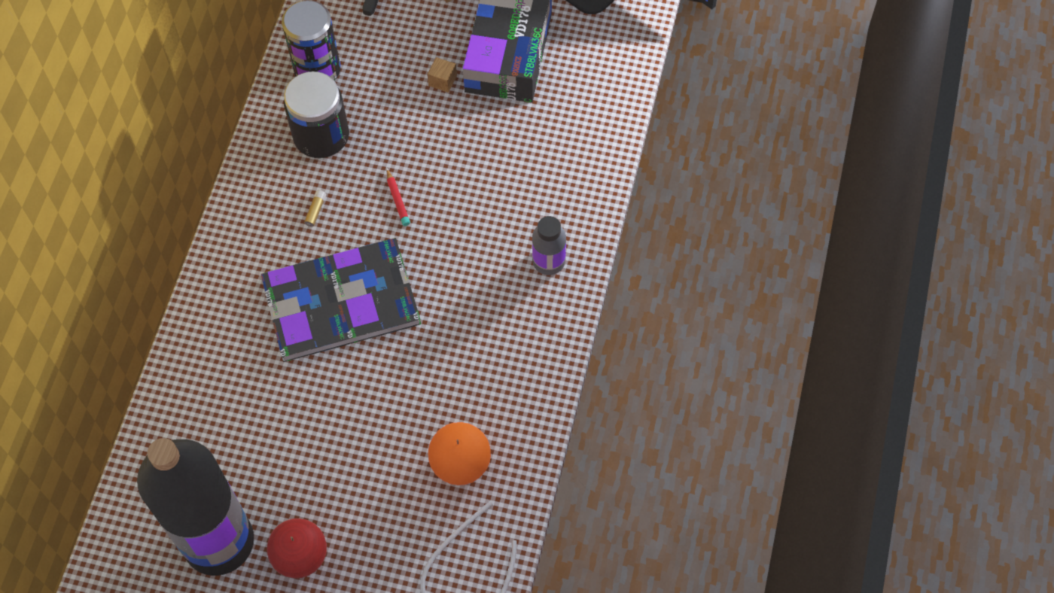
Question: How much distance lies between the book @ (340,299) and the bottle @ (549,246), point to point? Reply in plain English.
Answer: The actual distance between the book @ (340,299) and the bottle @ (549,246) is close to 0.28 m.

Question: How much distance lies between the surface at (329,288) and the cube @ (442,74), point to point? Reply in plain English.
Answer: The actual distance between the surface at (329,288) and the cube @ (442,74) is close to 0.35 m.

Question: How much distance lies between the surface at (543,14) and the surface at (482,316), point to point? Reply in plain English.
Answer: The actual distance between the surface at (543,14) and the surface at (482,316) is close to 0.45 m.

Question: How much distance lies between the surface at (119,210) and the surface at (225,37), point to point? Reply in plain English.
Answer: The actual distance between the surface at (119,210) and the surface at (225,37) is close to 0.41 m.

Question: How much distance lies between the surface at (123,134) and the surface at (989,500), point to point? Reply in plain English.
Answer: The actual distance between the surface at (123,134) and the surface at (989,500) is close to 1.60 m.

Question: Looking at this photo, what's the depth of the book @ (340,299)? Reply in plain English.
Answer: The book @ (340,299) is at a depth of 2.02 m.

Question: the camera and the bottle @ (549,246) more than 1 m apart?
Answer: yes

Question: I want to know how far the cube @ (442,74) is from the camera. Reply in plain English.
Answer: The depth of the cube @ (442,74) is 2.16 m.

